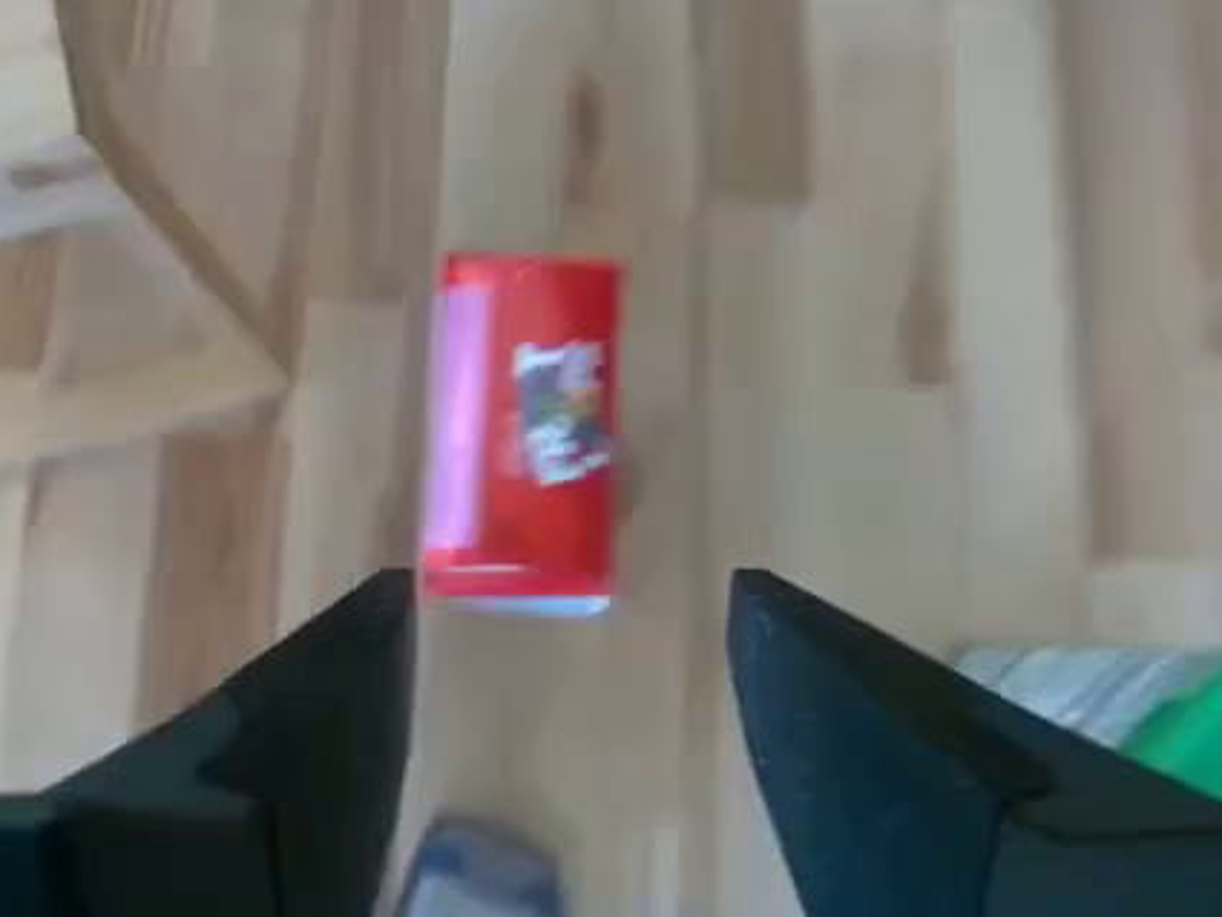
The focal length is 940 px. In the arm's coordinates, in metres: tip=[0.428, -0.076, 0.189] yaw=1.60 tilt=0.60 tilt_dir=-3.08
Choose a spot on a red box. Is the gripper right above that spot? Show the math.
Red box: at (530, 306)
Where the gripper would land: (548, 667)
Offset right in the picture ≈ -0.006 m
Offset up in the picture ≈ 0.069 m
Picture right, in the arm's axes = (cos(yaw), sin(yaw)) = (cos(1.60), sin(1.60)) = (-0.029, 1.000)
Picture up, in the arm's axes = (-sin(yaw), cos(yaw)) = (-1.000, -0.029)
Move = offset right × picture right + offset up × picture up = -0.006 × (-0.029, 1.000) + 0.069 × (-1.000, -0.029) = (-0.069, -0.008) m
Goal = tip + move = (0.428, -0.076) + (-0.069, -0.008) = (0.359, -0.084) m
Length of the move = √((-0.069)² + (-0.008)²) = 0.069 m
Lined up (within 0.02 m)? 0.069 ≥ 0.02, so no
